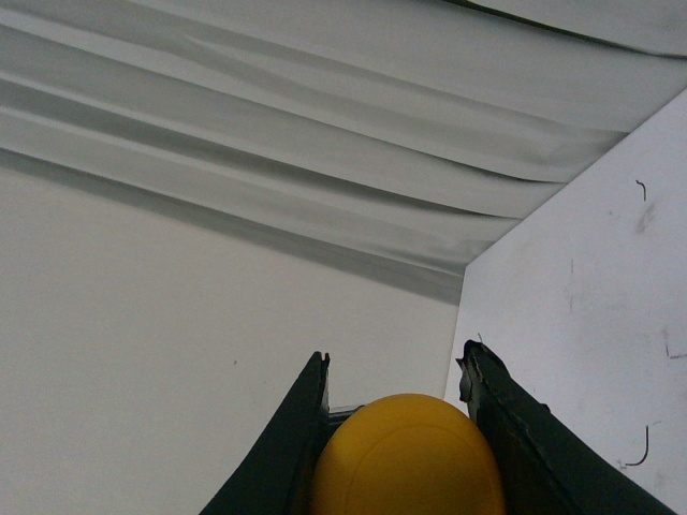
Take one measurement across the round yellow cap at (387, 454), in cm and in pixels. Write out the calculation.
Actual span ~ 3.2 cm
Opposite edges: (321, 454), (492, 454)
Span in pixels = 492 - 321 = 171 px
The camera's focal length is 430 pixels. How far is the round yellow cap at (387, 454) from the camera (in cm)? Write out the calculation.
Distance = focal length * actual span / span in pixels = 430 * 3.2 / 171 = 8.0 cm
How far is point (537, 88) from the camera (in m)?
0.44
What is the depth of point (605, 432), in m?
0.42
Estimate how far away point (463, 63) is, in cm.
42.6
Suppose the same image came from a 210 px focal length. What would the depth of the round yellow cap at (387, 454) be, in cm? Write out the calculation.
Distance = focal length * actual span / span in pixels = 210 * 3.2 / 171 = 3.9 cm
